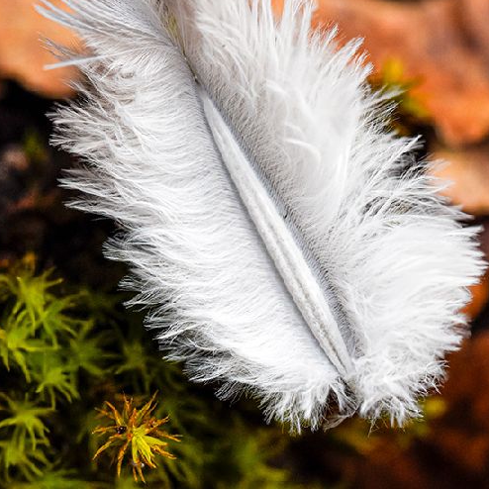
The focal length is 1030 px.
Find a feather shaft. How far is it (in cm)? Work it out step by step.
Location: (278, 241)
Opposite edges: (199, 88), (349, 373)
Apparent size = √((349 − 199)² + (373 − 88)²) = 322 px
True size ≈ 3.0 cm
Distance from the camera = focal length × true size / apparent size = 1030 × 3.0 / 322 = 9.6 cm
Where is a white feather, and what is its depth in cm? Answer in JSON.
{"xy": [254, 183], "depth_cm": 9.6}
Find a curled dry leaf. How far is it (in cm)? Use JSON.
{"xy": [457, 48], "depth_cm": 13.0}
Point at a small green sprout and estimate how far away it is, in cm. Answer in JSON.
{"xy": [135, 436], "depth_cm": 9.0}
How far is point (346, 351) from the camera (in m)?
0.095
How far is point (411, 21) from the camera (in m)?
0.129
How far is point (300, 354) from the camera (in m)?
0.094
